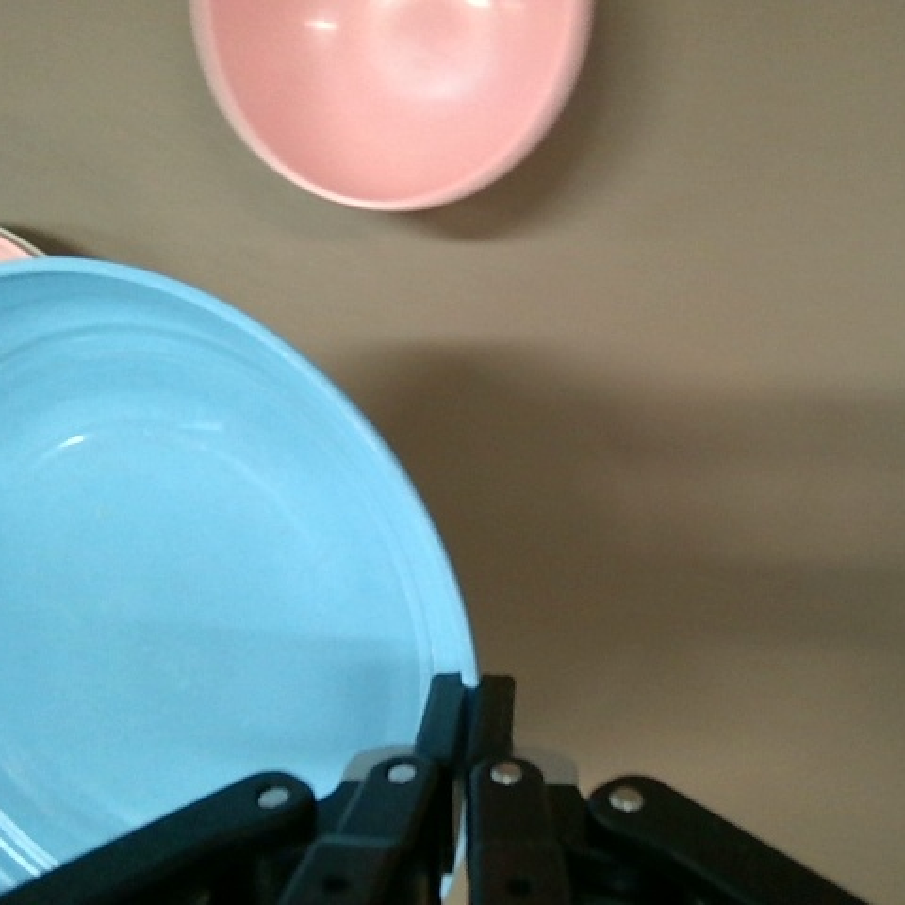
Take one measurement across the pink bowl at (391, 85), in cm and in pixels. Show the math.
Real span ≈ 12.3 cm
Opposite edges: (219, 105), (562, 105)
Span in pixels = 562 − 219 = 343 px
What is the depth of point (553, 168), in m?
0.301
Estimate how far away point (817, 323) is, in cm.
30.1
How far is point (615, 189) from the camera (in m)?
0.300
